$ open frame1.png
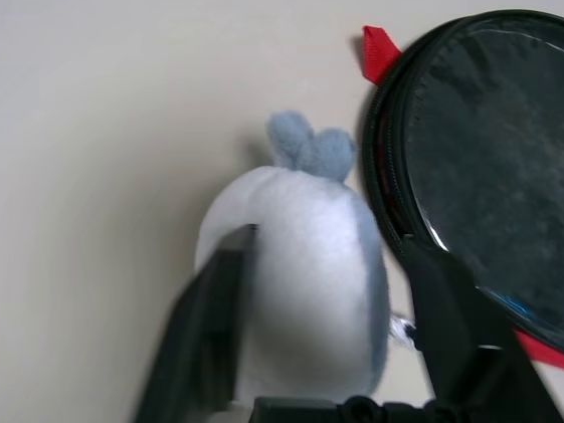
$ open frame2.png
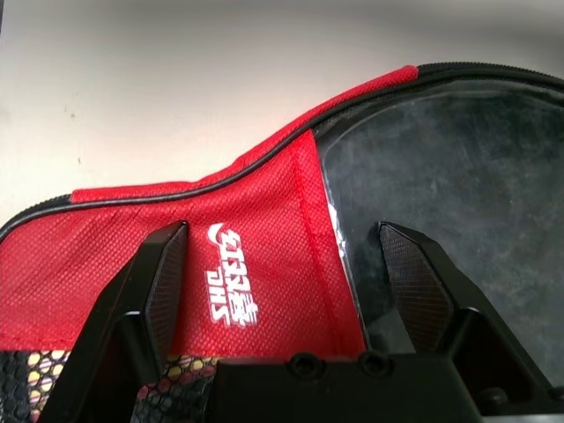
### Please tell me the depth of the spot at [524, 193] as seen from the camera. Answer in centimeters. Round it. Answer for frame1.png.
21 centimetres

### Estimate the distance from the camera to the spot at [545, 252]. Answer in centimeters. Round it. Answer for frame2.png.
12 centimetres

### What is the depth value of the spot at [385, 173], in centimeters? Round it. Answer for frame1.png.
20 centimetres

